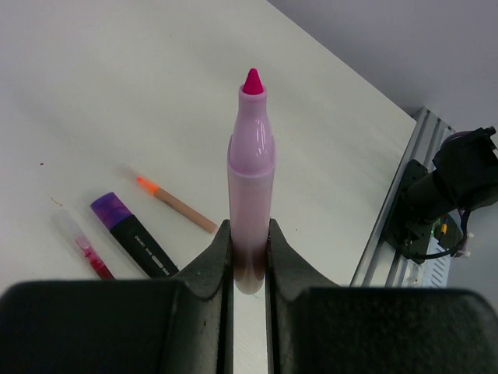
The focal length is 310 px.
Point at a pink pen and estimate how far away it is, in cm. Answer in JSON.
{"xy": [251, 146], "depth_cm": 8.4}
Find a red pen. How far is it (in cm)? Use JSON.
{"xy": [73, 229], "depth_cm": 28.4}
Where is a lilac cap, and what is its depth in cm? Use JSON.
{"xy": [107, 206], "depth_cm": 29.3}
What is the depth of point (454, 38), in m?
0.572
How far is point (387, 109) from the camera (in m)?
0.614
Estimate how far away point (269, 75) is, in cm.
51.8
